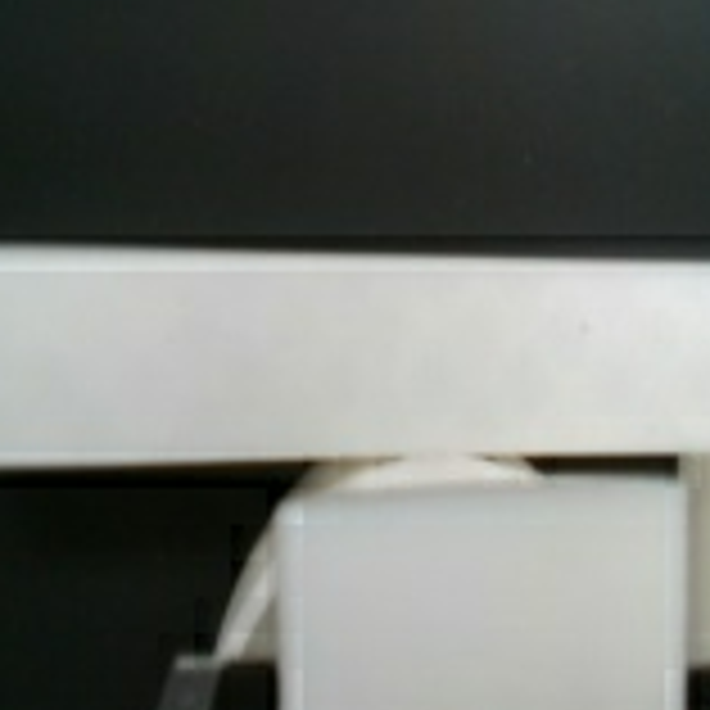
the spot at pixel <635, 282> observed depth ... 5.1 inches.
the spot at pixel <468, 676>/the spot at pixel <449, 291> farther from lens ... The spot at pixel <449, 291>.
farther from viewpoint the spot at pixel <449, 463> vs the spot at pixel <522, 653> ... The spot at pixel <449, 463>.
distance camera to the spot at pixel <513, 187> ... 6.2 inches.
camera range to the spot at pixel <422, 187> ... 6.2 inches.
